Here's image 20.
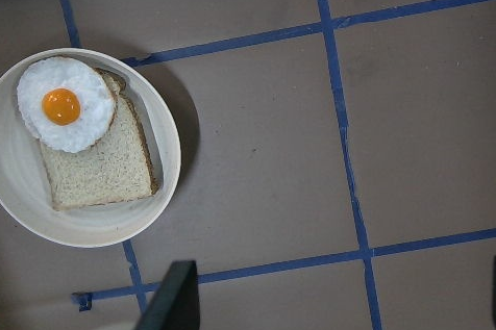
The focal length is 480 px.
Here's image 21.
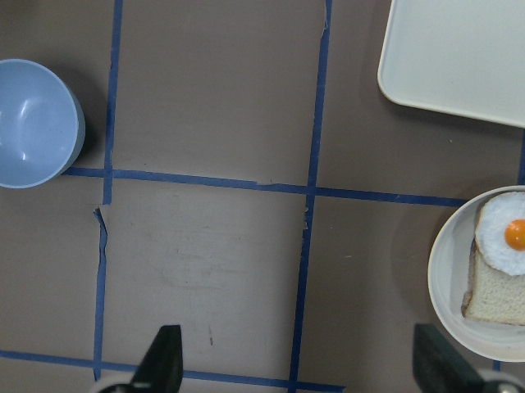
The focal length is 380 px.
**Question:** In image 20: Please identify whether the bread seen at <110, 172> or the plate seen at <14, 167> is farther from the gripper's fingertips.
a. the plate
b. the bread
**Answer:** a.

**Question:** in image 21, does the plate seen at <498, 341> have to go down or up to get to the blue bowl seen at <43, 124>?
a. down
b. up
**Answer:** b.

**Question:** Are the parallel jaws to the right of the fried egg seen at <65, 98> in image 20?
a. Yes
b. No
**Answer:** a.

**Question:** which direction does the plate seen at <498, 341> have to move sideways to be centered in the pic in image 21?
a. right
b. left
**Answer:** b.

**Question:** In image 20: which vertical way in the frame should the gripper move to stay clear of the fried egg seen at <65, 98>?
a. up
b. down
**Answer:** b.

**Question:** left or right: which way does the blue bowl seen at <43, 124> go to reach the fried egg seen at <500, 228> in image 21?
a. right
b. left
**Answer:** a.

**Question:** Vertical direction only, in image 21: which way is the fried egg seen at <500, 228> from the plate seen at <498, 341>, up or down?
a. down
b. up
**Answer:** b.

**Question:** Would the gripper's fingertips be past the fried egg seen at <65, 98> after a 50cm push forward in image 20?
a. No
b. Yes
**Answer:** b.

